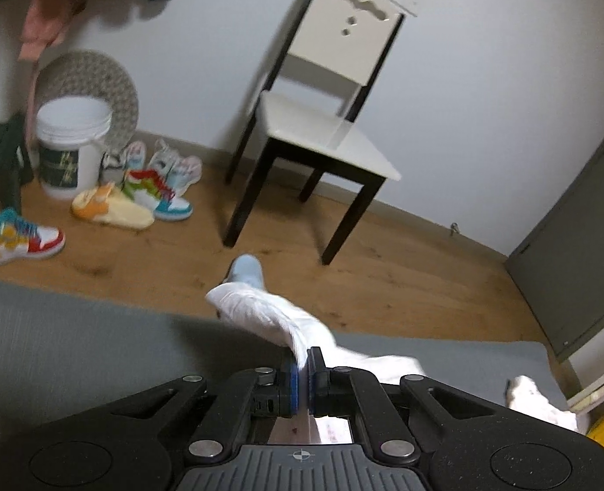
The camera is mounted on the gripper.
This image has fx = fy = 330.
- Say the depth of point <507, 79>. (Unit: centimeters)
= 120.1
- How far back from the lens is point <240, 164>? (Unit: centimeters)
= 132.1
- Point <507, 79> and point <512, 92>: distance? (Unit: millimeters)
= 77
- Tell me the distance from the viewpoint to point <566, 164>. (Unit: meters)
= 1.596
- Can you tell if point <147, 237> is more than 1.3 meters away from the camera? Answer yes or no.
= no
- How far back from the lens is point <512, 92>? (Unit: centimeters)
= 124.6
